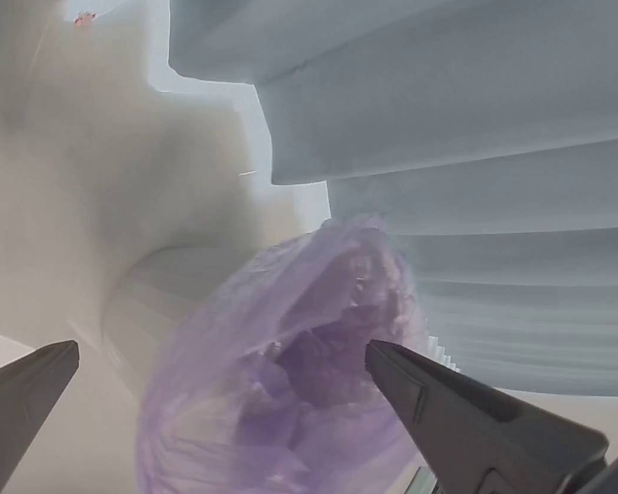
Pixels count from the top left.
Question: Give the range difference of the spot at [445, 229] relative to the spot at [131, 311]. (Unit: centimeters) No need to be exact.
Answer: Roughly 18cm farther from the camera.

Question: What distance is the spot at [175, 266] from the camera at (centimeters)? No need to be exact.
Answer: 29cm from the camera.

Question: Does the spot at [229, 105] appear closer to the camera than the spot at [14, 82] in this picture? (yes/no)
Answer: no

Question: From the spot at [445, 229], how far is the spot at [175, 266] (centimeters)? No need to be exact.
Answer: 36cm or so.

Question: What is the distance between the camera and the spot at [34, 332] (centimeters)? No need to be exact.
Answer: I'd say 22cm.

Question: What distance is the spot at [321, 208] from the camera at (centimeters)? No need to be exact.
Answer: About 53cm from the camera.

Question: Report the point-to-point distance between the spot at [34, 332] and the spot at [14, 82]. (Unit: centimeters) No need to be exact.
Answer: Around 26cm, point to point.

Question: What is the true 3D distance from the spot at [131, 311] to the spot at [321, 208] (centimeters)? No need to be exact.
Answer: About 36cm.

